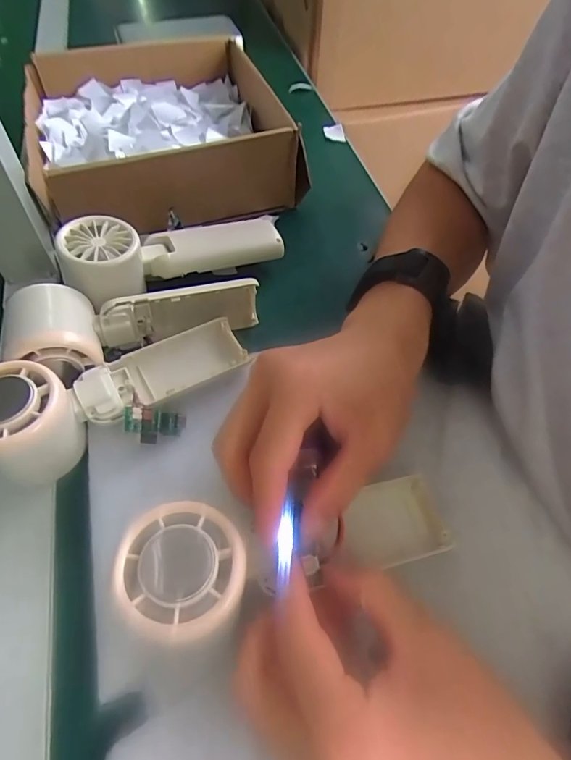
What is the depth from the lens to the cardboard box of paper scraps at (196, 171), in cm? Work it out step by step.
Edges: (24, 137), (302, 137)
True size across the line of sight: about 26.3 cm
Apparent size = 302 - 24 = 278 px
Focal length: about 460 px
Depth = focal length * true size / apparent size = 460 * 26.3 / 278 = 43.5 cm
